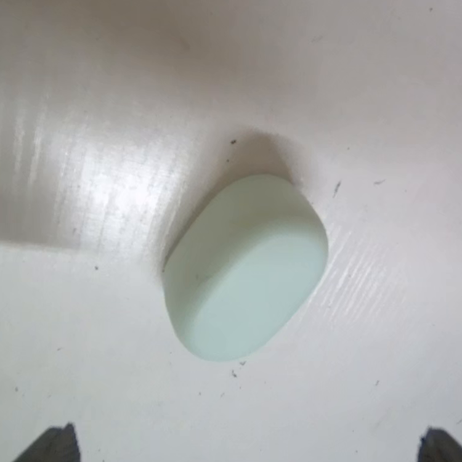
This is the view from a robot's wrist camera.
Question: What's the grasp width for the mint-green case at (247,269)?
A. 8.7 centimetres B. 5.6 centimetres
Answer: B

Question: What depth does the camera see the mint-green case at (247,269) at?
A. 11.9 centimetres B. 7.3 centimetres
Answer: A

